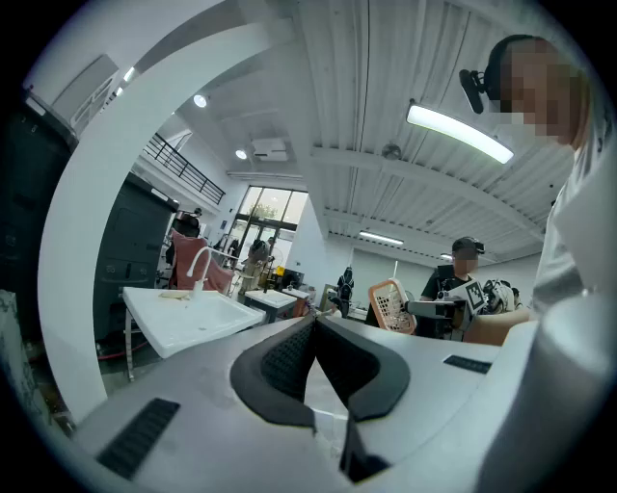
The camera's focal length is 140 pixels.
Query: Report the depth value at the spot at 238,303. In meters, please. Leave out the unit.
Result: 0.98
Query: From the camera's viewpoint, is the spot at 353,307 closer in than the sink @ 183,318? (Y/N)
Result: N
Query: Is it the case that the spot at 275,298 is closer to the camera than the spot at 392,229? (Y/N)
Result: Y
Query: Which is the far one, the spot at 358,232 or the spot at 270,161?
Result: spot at 270,161
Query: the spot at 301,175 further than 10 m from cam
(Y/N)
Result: N
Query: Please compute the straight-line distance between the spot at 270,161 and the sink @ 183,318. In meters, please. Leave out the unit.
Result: 7.04
